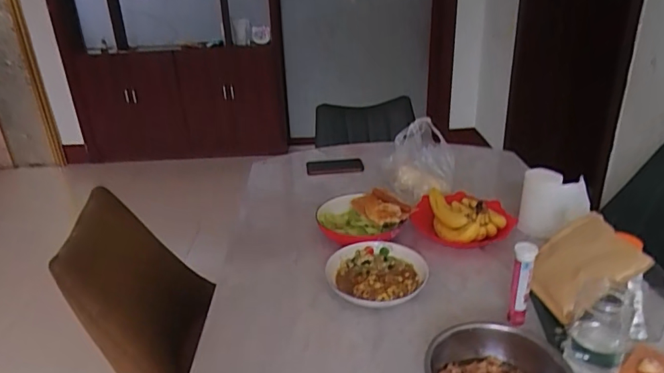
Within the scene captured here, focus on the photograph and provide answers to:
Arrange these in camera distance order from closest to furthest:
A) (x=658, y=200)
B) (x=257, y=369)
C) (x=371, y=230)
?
1. (x=257, y=369)
2. (x=371, y=230)
3. (x=658, y=200)

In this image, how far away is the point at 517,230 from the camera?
1.053 metres

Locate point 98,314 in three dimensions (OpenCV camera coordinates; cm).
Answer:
(-41.4, 22.6, 86.5)

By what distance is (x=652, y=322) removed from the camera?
2.545 feet

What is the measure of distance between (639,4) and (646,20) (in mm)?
74

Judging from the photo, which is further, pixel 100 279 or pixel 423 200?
pixel 423 200

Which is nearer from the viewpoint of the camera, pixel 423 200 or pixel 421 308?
pixel 421 308

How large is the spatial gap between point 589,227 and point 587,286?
215mm

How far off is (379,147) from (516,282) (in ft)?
2.655

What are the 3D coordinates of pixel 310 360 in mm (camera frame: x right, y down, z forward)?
(-35, 277, 777)

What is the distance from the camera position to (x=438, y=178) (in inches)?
46.49

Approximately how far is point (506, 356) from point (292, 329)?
0.357m

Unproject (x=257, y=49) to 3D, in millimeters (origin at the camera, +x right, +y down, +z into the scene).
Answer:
(-420, -767, 2743)

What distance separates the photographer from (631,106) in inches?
68.89

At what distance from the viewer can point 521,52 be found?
8.884ft

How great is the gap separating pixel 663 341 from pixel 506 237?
0.327 metres

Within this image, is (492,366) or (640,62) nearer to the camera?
(492,366)

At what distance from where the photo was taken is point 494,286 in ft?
2.971

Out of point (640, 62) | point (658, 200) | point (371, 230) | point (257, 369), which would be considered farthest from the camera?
point (640, 62)

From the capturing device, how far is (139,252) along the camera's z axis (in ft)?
3.443

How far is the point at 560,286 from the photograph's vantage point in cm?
81.5

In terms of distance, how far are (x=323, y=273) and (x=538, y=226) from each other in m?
0.469

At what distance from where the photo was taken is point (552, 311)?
795mm
